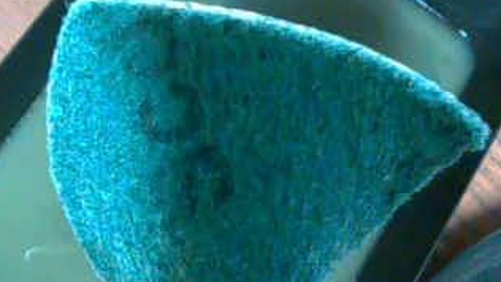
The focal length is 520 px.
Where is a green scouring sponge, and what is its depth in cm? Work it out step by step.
Position in the image: (248, 137)
Edges: (67, 15), (333, 261)
Apparent span = sqrt((333 - 67)^2 + (261 - 15)^2) = 362 px
True span ≈ 5.2 cm
Distance = focal length * true span / apparent span = 520 * 5.2 / 362 = 7.5 cm
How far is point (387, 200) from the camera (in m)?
0.073
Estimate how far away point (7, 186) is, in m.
0.228
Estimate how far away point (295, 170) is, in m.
0.069
